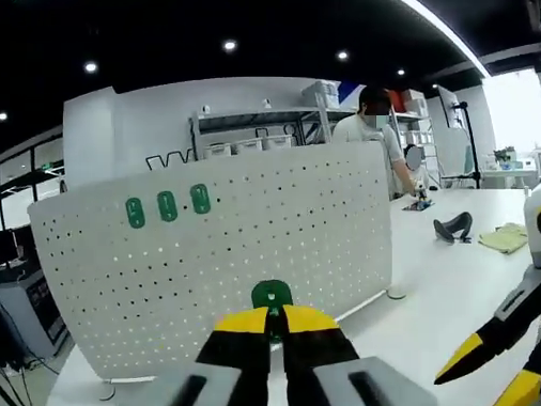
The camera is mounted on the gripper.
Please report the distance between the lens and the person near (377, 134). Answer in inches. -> 63.2 in
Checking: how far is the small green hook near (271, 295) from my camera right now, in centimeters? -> 12.6 cm
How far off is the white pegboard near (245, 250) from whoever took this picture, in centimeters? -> 35.3 cm
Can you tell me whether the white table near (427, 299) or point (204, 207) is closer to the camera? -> point (204, 207)
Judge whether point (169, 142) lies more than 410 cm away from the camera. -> no
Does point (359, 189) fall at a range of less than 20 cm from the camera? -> no
